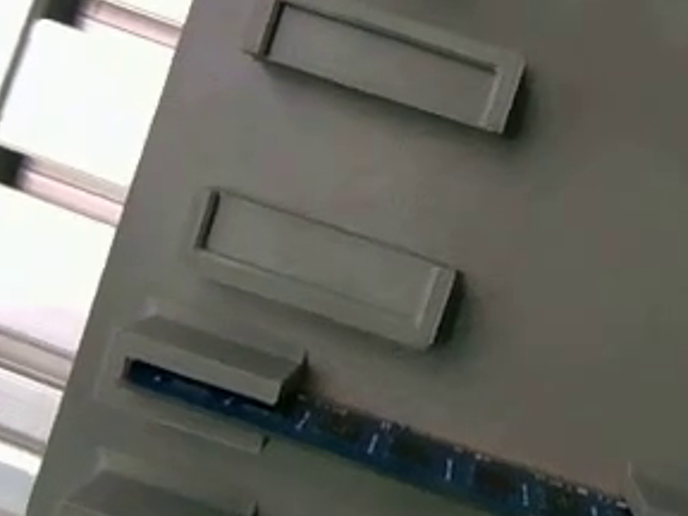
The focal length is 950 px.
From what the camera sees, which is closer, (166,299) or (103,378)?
(103,378)

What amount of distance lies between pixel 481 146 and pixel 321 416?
0.067 meters

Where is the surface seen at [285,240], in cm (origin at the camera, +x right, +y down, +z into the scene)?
(-1.2, -0.4, 20.3)

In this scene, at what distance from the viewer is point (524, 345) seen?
20.6 centimetres

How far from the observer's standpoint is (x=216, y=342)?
205 millimetres

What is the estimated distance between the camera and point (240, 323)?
0.699 ft

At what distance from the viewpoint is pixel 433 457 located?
19.7cm

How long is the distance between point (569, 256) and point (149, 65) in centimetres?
10.5

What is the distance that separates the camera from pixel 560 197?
204mm

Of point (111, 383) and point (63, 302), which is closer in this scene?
point (111, 383)

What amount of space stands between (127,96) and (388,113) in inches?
2.41

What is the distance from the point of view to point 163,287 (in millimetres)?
216

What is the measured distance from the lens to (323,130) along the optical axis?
210 millimetres

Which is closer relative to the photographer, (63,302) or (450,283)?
(450,283)

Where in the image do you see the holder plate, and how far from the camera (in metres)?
[641, 218], 0.202 metres

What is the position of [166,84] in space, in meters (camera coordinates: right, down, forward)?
(-0.039, -0.039, 0.214)

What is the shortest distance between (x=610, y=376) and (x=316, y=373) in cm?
6.5

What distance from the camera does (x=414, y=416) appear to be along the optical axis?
0.691ft
